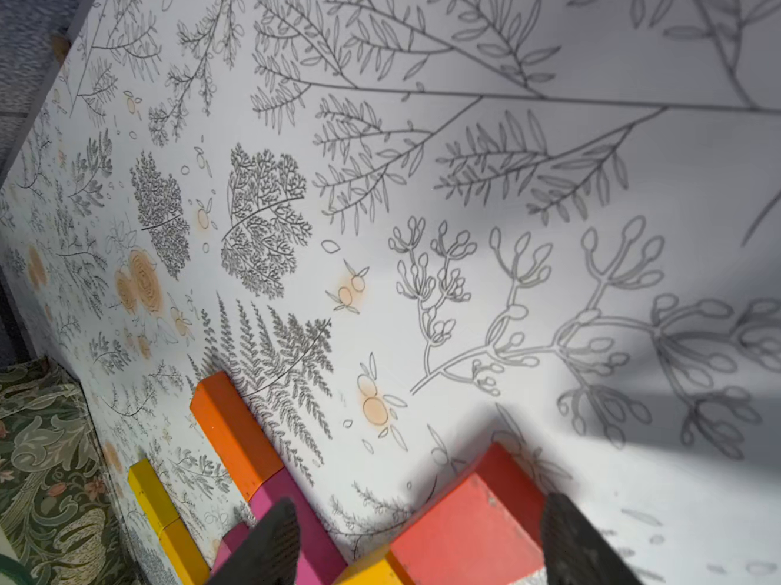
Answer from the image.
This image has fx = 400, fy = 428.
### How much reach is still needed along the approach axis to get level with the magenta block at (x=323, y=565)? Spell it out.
five centimetres

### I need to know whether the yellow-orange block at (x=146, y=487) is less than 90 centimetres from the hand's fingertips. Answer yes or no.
yes

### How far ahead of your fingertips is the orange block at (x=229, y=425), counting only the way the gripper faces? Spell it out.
nine centimetres

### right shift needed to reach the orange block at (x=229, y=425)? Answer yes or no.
no

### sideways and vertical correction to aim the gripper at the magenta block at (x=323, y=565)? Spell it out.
left five centimetres; down ten centimetres

